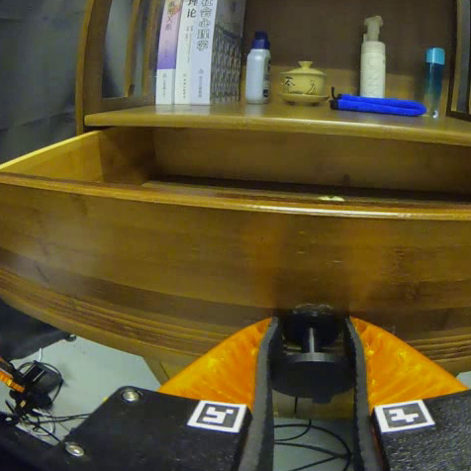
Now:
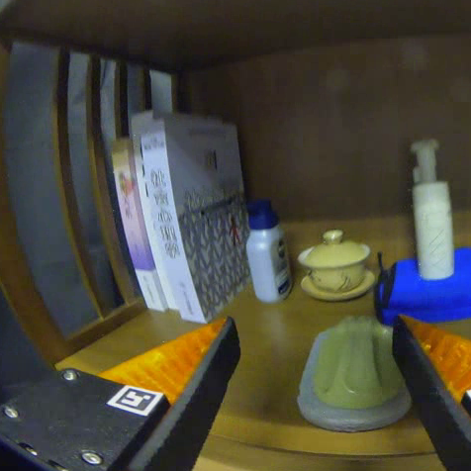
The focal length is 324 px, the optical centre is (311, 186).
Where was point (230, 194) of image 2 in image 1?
[236, 33]
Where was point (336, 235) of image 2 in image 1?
[308, 63]
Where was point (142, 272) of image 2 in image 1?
[164, 70]
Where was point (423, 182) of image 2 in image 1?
[369, 40]
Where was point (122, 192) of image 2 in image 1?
[168, 14]
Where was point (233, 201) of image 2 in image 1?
[236, 38]
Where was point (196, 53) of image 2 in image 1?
out of view
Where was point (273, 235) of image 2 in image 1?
[266, 53]
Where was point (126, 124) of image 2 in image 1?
out of view
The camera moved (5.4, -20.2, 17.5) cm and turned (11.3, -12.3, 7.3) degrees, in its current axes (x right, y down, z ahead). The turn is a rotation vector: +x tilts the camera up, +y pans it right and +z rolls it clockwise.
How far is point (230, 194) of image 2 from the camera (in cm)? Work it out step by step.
In image 1: (236, 33)
Lens distortion: too large to triangulate
Estimated depth ≈ 40.3 cm
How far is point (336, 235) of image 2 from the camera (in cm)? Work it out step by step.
In image 1: (308, 63)
Lens distortion: too large to triangulate
Estimated depth ≈ 36.5 cm
